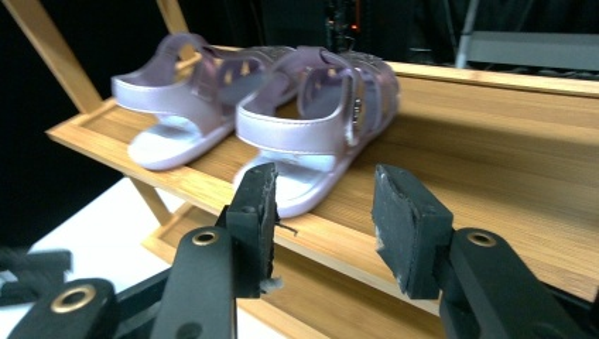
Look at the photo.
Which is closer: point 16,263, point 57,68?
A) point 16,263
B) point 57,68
A) point 16,263
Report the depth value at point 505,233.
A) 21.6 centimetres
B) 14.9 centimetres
B) 14.9 centimetres
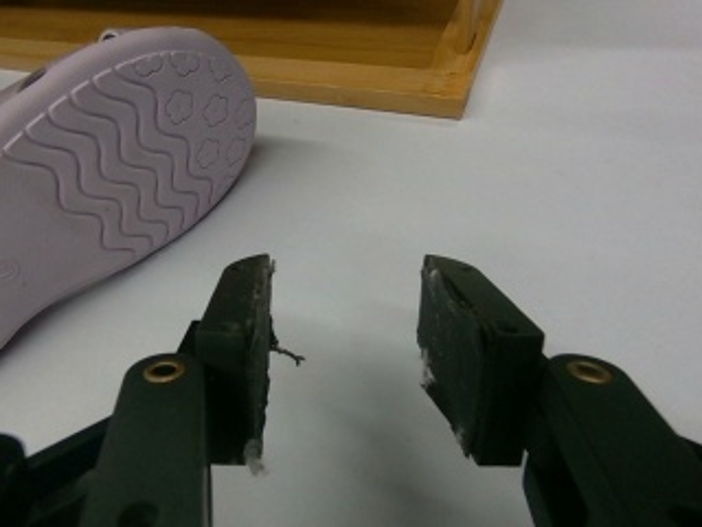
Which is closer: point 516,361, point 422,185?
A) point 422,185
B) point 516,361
B) point 516,361
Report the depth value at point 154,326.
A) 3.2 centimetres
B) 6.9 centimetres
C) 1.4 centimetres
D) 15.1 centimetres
D) 15.1 centimetres
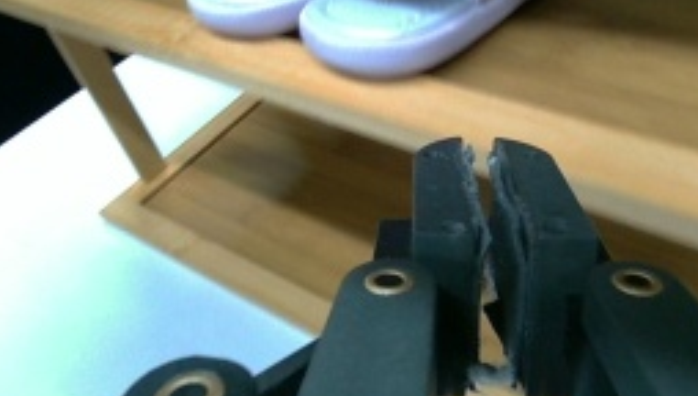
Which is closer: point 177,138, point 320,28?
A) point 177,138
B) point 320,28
B) point 320,28
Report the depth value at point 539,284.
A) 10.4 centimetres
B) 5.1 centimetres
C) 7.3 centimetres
C) 7.3 centimetres
